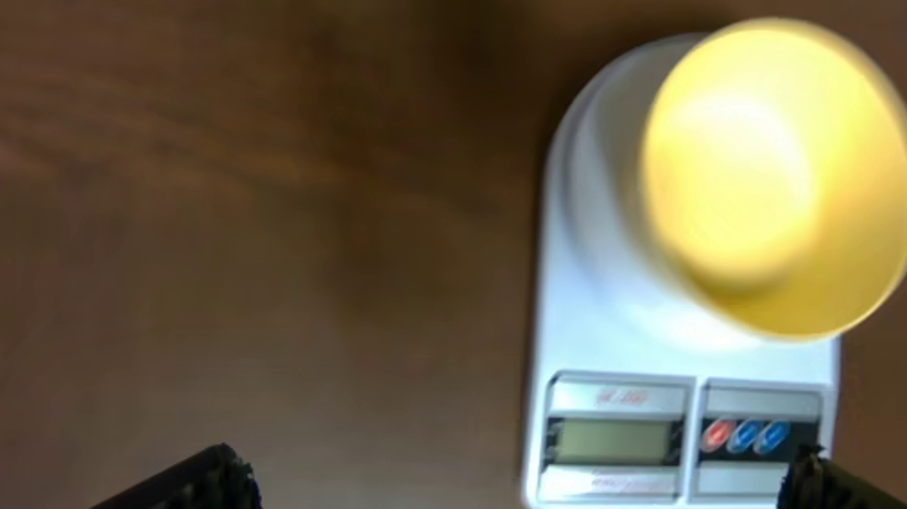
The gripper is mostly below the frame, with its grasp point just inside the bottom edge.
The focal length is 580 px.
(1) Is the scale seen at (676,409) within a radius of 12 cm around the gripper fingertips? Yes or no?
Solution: no
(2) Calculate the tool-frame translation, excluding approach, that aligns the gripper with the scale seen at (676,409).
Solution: Go 7 cm right and 9 cm down.
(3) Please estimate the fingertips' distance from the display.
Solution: It measures 17 cm.
